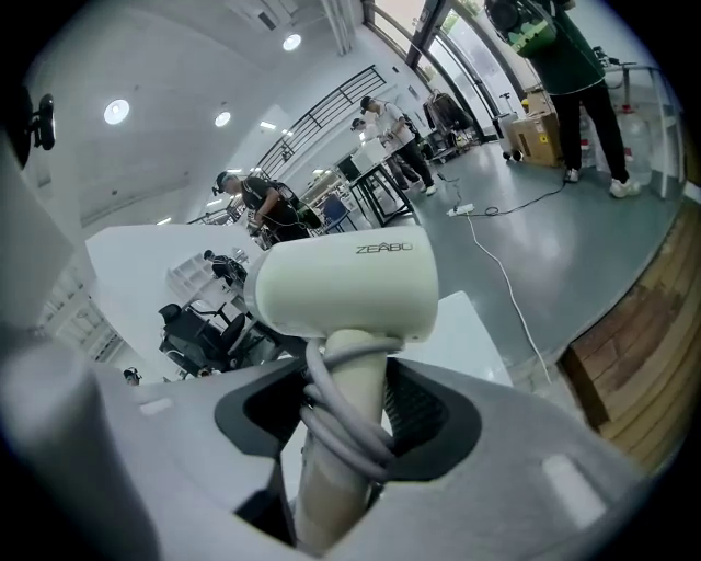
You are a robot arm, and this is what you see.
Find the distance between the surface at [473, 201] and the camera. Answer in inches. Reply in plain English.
Looking through the camera, the surface at [473, 201] is about 48.8 inches away.
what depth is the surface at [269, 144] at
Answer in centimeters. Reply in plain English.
The surface at [269, 144] appears at a camera distance of 470.6 centimeters.
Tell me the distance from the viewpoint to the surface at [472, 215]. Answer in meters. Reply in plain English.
The surface at [472, 215] has a depth from the camera of 1.110 meters.
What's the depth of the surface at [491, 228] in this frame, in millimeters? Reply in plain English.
The z-distance from the camera to the surface at [491, 228] is 886 millimeters.
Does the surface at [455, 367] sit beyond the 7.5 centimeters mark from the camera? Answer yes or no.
yes
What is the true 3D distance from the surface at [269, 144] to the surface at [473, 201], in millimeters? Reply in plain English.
The distance from the surface at [269, 144] to the surface at [473, 201] is 6682 millimeters.
